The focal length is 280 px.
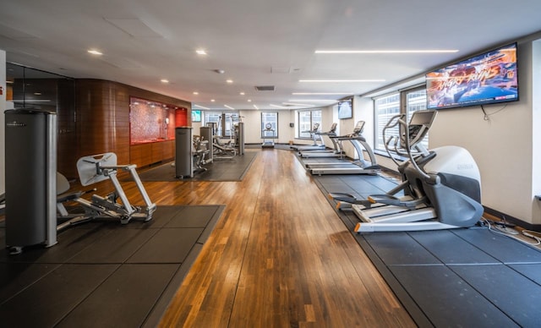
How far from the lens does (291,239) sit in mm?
3105

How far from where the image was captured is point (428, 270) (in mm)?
2400

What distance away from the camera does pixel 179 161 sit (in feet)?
22.4

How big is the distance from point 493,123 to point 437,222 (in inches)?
71.8

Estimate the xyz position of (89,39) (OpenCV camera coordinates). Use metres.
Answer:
(-2.51, -1.72, 3.81)

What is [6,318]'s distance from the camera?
1.78 m

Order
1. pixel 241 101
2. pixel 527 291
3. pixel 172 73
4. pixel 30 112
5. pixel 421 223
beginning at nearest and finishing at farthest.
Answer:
pixel 527 291 < pixel 30 112 < pixel 421 223 < pixel 172 73 < pixel 241 101

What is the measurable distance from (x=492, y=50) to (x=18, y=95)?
8.39 metres

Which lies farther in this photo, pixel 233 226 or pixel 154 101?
pixel 154 101

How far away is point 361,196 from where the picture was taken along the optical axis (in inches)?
196

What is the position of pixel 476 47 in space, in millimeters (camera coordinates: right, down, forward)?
(3015, -1703, 4031)

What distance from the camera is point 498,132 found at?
12.6ft

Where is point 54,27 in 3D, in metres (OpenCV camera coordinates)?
(-2.66, -1.68, 3.39)

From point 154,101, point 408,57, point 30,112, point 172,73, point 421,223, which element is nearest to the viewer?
point 30,112

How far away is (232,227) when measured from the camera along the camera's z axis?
3.48m

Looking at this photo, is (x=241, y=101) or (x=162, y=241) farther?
(x=241, y=101)

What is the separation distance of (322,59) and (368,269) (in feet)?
12.1

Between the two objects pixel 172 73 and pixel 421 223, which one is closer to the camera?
pixel 421 223

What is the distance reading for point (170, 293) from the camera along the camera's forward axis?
2.04 meters

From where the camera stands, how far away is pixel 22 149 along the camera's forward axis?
264 cm

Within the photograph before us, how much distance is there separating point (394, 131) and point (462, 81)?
3.85m

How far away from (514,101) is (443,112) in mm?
1455

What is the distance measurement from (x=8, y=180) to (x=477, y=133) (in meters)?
5.92
